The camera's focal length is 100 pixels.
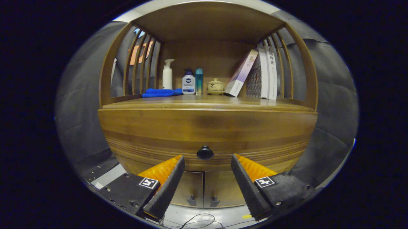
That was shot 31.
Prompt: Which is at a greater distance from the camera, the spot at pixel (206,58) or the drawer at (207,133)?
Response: spot at pixel (206,58)

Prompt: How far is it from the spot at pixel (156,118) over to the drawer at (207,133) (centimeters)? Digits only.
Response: 8.1

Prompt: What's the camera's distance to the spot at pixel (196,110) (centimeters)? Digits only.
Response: 13.7

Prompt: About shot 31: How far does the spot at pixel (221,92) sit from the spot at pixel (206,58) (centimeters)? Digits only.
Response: 20.6

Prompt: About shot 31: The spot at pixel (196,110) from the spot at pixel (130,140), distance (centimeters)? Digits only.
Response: 15.1

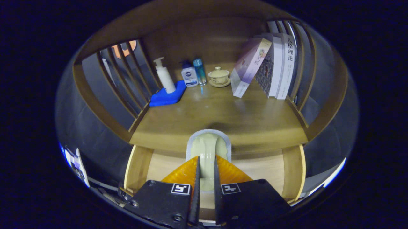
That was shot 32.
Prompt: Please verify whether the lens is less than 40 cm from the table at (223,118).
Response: Yes

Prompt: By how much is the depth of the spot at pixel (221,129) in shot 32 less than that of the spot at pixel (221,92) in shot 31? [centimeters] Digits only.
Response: 15.7

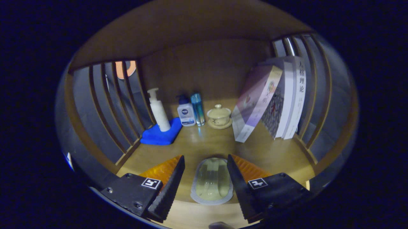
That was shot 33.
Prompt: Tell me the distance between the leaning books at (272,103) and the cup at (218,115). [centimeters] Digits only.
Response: 16.2

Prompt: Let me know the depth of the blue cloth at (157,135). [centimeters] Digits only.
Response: 29.7

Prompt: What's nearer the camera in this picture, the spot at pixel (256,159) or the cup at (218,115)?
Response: spot at pixel (256,159)

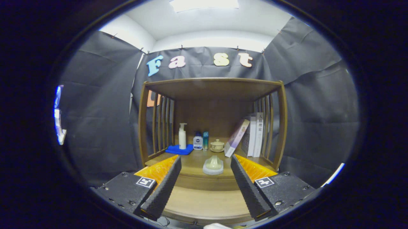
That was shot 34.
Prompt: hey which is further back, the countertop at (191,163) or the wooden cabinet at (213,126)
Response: wooden cabinet

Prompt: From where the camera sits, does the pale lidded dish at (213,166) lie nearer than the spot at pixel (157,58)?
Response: Yes

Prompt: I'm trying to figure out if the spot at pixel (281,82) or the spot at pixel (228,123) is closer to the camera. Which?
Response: spot at pixel (281,82)

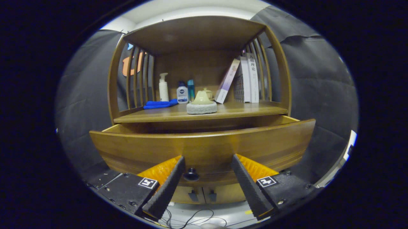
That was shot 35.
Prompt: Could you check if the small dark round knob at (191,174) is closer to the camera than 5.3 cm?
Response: No

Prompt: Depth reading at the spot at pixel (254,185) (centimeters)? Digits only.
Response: 5.9

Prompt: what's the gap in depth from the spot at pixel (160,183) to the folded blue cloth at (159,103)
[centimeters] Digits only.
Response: 32.5

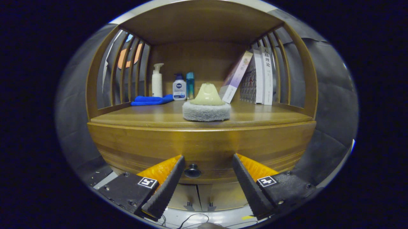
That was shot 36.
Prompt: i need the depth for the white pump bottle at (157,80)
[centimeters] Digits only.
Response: 33.6

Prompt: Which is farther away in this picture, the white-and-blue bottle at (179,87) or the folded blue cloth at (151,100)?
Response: white-and-blue bottle

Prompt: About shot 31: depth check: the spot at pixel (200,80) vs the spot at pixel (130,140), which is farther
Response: spot at pixel (200,80)

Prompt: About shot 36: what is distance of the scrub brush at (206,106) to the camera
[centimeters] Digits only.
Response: 13.1

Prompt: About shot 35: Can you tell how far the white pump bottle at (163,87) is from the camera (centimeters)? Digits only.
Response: 43.2

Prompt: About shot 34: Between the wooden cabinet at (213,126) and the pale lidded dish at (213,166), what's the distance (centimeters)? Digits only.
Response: 32.6

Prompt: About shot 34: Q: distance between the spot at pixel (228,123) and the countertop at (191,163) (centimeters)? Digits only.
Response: 34.0

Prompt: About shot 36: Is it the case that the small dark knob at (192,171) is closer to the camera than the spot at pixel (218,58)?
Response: Yes

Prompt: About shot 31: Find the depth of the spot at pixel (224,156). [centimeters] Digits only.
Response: 16.0

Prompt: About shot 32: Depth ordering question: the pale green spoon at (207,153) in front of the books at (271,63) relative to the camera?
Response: Yes

